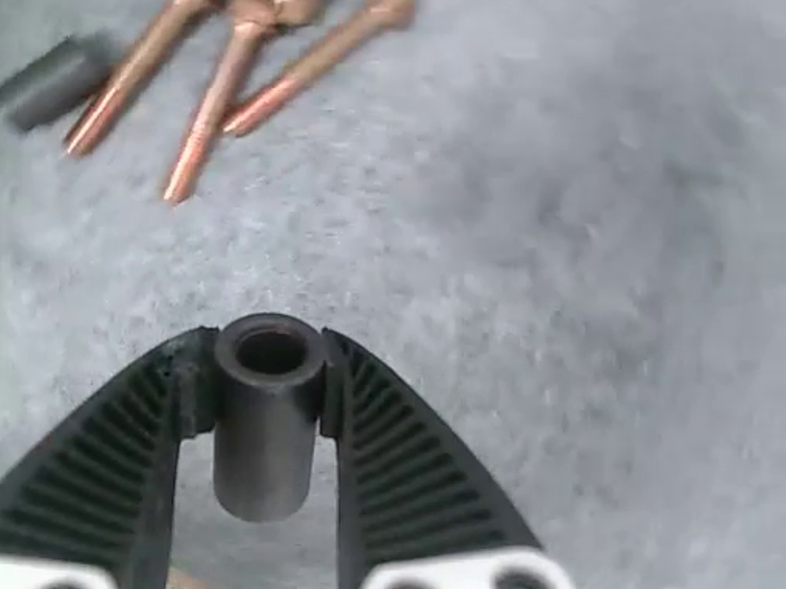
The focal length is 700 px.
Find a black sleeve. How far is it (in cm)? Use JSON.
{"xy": [263, 442], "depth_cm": 12.4}
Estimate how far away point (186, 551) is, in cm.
27.7
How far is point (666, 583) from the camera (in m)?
0.299
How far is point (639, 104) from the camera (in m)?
0.260
